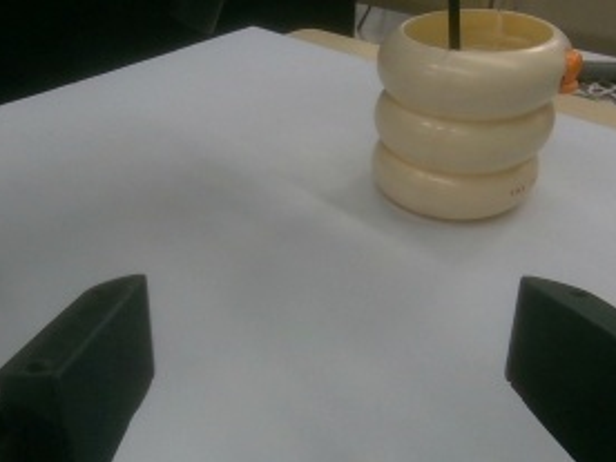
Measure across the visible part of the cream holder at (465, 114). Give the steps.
Physical span ~ 9.4 cm
Edge pixels: (375, 109), (552, 118)
Span in the image = sqrt((552 - 375)**2 + (118 - 109)**2) = 177 px
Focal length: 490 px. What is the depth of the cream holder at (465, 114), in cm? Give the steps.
Distance = focal length * physical span / span in the image = 490 * 9.4 / 177 = 26.0 cm
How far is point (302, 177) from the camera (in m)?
0.344
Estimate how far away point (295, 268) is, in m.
0.273
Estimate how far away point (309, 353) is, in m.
0.228
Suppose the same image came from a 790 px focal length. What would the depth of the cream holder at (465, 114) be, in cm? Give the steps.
Distance = focal length * physical span / span in the image = 790 * 9.4 / 177 = 42.0 cm
